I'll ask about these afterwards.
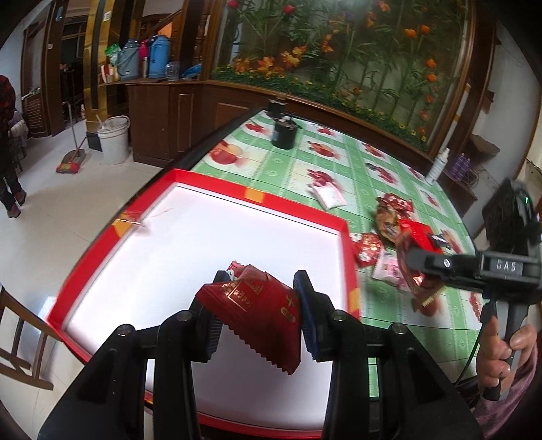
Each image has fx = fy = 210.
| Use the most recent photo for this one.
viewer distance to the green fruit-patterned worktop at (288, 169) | 405 mm. |
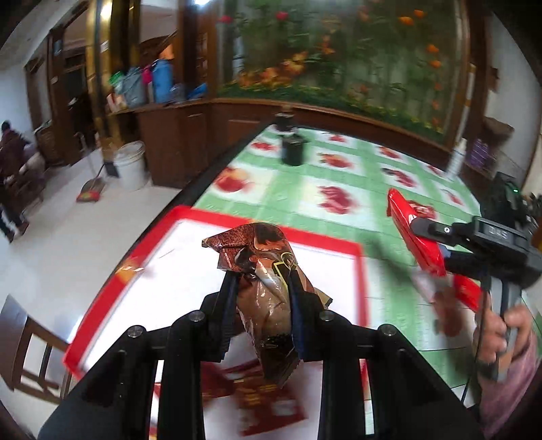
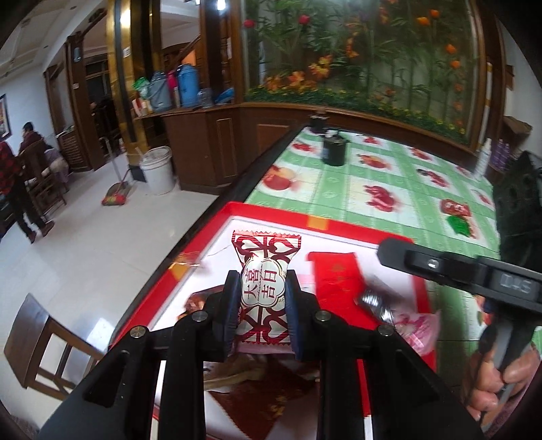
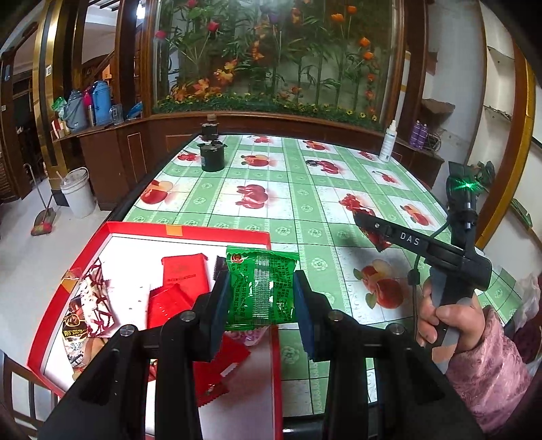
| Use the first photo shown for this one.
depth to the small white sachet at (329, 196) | 339 mm. |
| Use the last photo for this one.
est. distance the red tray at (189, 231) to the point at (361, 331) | 260 mm. |
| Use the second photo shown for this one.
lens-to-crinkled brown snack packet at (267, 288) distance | 106 mm. |
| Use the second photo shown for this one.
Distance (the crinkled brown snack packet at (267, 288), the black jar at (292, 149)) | 390 mm. |
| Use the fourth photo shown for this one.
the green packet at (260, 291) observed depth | 116 mm. |
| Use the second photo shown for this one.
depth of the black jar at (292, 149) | 437 mm. |
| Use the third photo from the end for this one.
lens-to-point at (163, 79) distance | 1166 mm. |
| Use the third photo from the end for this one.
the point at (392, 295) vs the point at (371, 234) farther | The point at (371, 234). |
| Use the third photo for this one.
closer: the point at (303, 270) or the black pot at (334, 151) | The point at (303, 270). |
